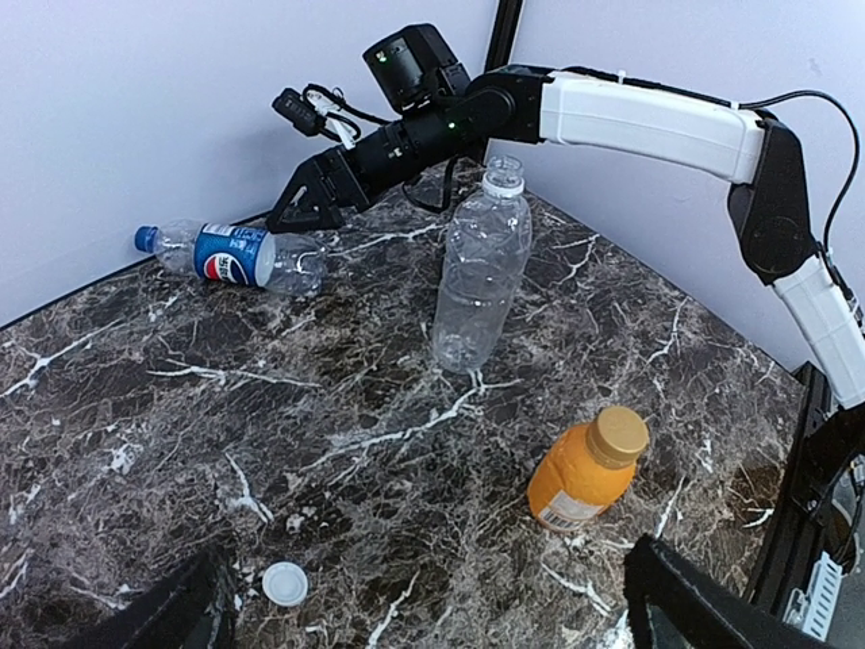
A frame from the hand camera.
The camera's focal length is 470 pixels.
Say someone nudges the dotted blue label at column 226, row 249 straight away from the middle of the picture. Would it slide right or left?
left

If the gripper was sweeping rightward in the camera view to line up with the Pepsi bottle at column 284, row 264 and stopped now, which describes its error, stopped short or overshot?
overshot

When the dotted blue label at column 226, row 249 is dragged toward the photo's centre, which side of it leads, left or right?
right

